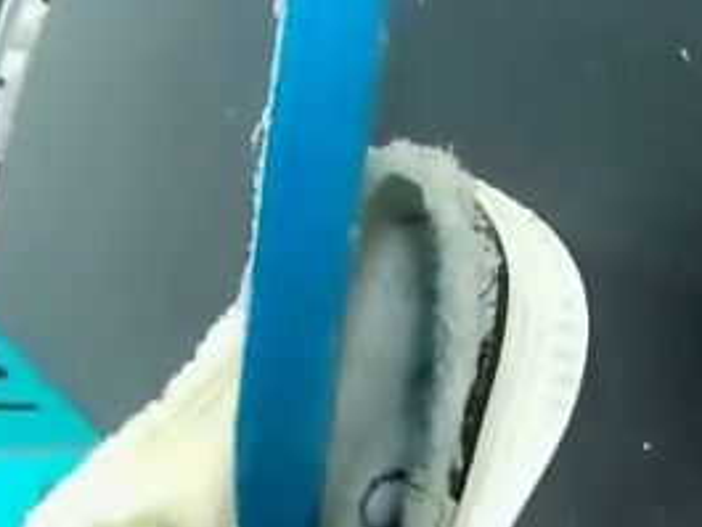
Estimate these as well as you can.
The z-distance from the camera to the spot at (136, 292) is 283 mm.
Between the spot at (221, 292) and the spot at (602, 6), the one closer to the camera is the spot at (602, 6).
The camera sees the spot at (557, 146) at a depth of 151 mm.
